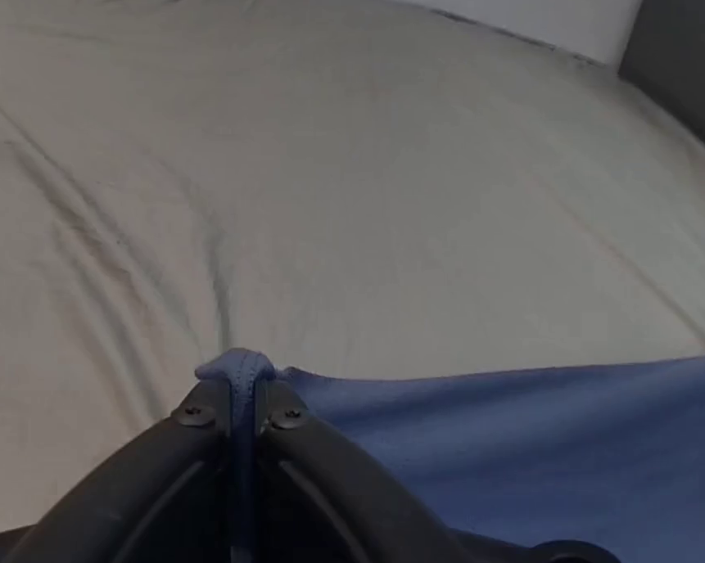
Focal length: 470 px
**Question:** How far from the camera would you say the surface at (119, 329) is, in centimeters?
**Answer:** about 25.9 cm

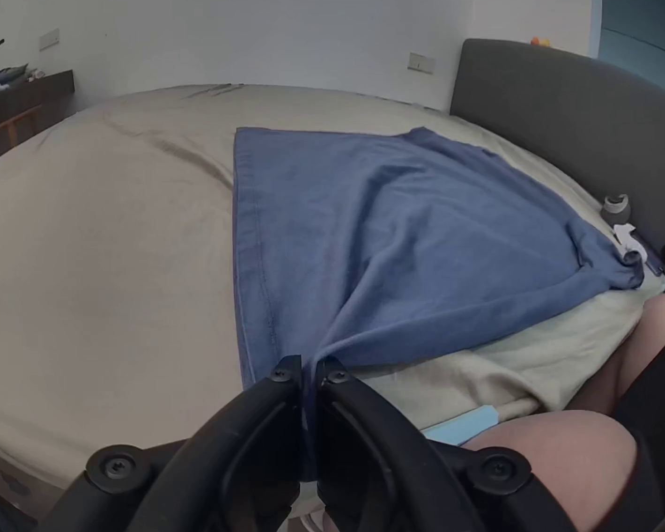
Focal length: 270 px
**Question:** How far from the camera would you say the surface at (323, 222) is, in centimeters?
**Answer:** about 24.2 cm

